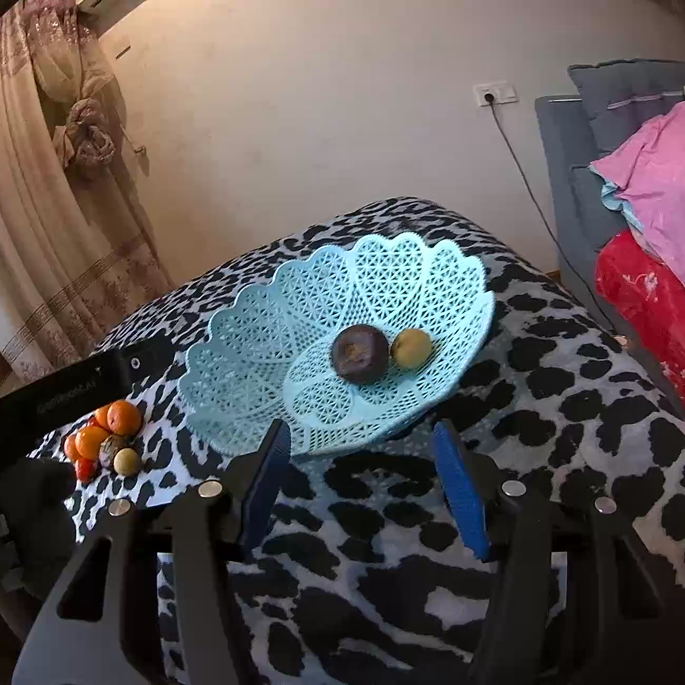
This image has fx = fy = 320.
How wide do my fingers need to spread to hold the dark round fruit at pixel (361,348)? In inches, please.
From the image, the width of the dark round fruit at pixel (361,348) is estimated at 1.5 in.
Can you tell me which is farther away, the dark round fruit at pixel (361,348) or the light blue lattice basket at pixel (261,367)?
Between the dark round fruit at pixel (361,348) and the light blue lattice basket at pixel (261,367), the more distant from the lens is the light blue lattice basket.
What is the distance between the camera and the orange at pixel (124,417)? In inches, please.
The range from the camera to the orange at pixel (124,417) is 10.1 in.
